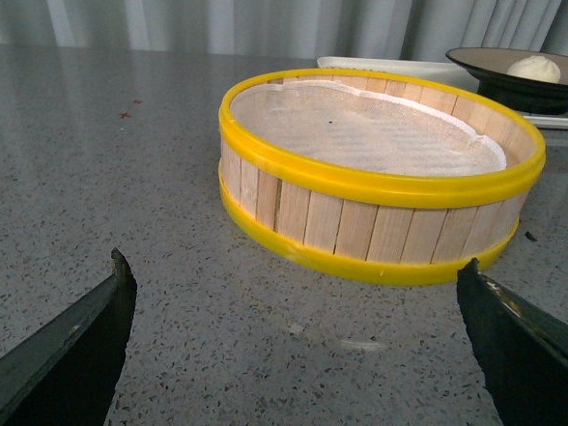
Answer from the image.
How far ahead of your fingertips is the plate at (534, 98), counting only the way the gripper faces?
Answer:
33.3 cm.
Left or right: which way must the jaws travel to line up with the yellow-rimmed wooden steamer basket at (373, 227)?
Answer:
Right.
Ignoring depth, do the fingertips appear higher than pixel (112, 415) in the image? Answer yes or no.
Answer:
Yes.
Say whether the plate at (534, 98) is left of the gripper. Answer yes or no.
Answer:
No.
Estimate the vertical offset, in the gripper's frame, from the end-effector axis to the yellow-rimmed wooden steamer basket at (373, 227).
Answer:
3.9 cm down.
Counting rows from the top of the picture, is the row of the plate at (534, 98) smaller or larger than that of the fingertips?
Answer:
Smaller.
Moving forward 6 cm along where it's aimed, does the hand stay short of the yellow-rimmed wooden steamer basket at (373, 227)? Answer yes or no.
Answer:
Yes.
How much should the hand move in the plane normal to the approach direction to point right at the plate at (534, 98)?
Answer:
28.9 cm right; 4.1 cm down.
